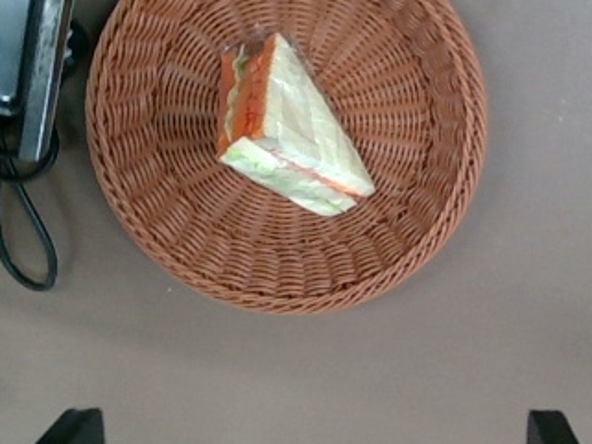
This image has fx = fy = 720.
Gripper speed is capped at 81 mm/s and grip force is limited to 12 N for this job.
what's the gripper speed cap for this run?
The gripper speed is capped at 81 mm/s.
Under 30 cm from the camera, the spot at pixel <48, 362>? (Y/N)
N
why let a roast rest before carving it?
So it keeps more juice
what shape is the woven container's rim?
Its rim is round.
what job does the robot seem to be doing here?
It looks like a pick-and-place job, either putting a sandwich into a basket or taking it out.
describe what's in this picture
A wedge-shaped sandwich in clear wrap sits in a reddish-brown wicker basket on a plain grey surface, with a metal-edged object and black cable at the left and two dark gripper tips at the bottom.
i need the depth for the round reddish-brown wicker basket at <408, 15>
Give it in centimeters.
50.9 cm
